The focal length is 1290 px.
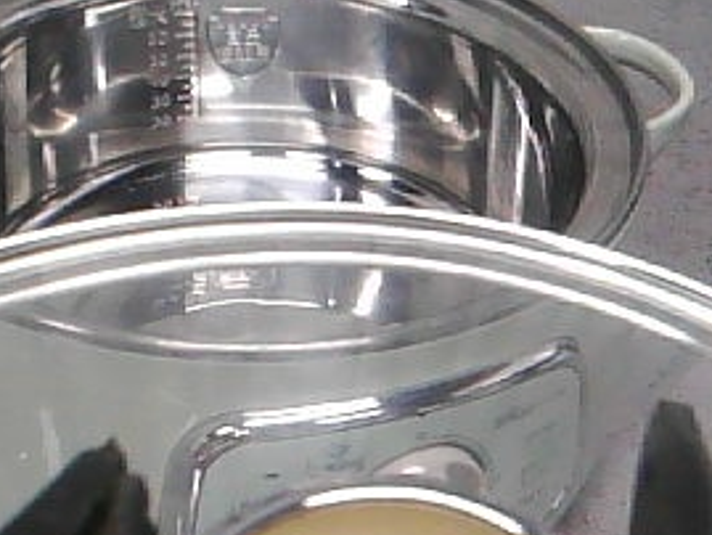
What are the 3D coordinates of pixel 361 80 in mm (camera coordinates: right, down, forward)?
(2, -70, 488)

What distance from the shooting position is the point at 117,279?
0.197m

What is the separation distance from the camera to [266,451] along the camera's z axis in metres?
0.257

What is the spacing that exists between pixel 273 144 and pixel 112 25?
7.5 centimetres

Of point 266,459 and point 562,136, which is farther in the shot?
point 562,136

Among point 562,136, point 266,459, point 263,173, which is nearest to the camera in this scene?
point 266,459

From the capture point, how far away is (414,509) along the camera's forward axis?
11.0 cm

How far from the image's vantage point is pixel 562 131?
0.414m

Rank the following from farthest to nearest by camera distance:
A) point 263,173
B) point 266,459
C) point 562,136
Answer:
point 263,173
point 562,136
point 266,459

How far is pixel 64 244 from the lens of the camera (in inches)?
7.60

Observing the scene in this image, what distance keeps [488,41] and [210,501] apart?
24.4 cm

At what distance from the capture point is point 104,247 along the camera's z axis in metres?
0.194

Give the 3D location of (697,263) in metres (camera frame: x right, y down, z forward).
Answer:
(0.150, -0.002, 0.563)

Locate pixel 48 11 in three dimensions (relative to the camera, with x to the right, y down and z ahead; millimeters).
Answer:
(-105, -87, 450)

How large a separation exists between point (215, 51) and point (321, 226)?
0.298 m

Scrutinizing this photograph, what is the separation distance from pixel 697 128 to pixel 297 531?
0.584 meters

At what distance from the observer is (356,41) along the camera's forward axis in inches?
18.99

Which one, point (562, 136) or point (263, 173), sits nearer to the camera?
point (562, 136)

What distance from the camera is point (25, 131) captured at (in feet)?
1.478

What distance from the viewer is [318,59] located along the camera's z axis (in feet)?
1.604

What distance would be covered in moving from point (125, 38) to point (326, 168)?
0.288 feet

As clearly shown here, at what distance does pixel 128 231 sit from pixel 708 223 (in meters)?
0.438
